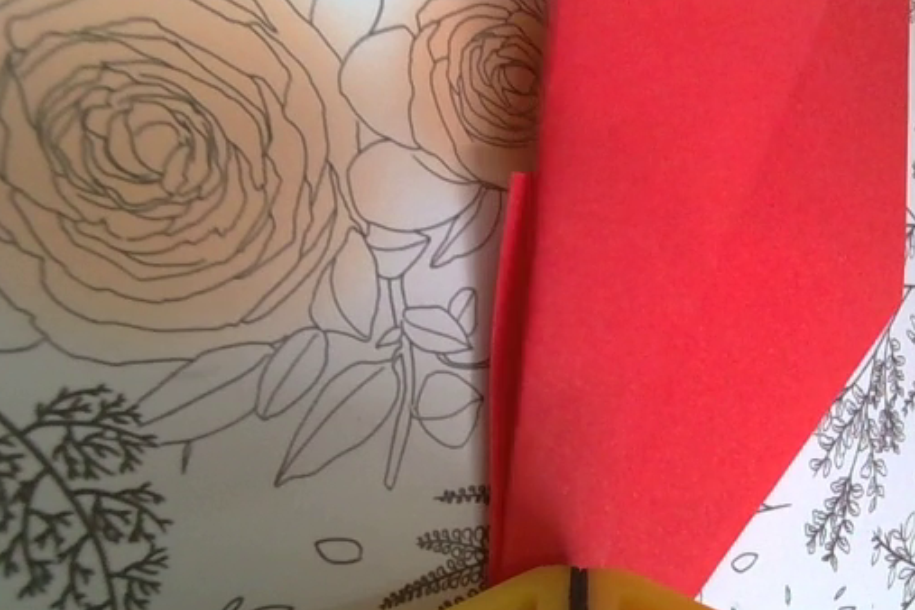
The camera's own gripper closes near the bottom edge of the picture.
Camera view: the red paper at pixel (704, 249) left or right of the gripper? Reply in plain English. Looks like right.
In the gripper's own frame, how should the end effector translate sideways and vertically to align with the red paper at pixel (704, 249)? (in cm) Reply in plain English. Move 2.1 cm right and 3.6 cm up.
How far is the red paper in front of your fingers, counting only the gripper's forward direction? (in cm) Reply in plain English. Something like 3.9 cm.
